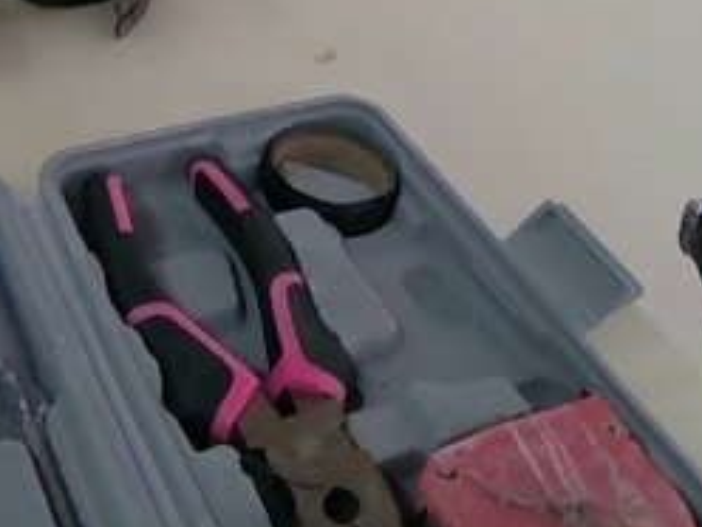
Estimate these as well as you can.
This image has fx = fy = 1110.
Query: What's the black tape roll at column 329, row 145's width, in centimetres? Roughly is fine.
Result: ~4 centimetres
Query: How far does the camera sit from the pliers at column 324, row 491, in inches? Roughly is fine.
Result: ~10 inches
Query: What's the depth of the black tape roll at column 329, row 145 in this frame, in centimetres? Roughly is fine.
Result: ~35 centimetres
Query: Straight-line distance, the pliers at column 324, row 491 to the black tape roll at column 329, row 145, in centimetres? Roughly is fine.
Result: ~13 centimetres
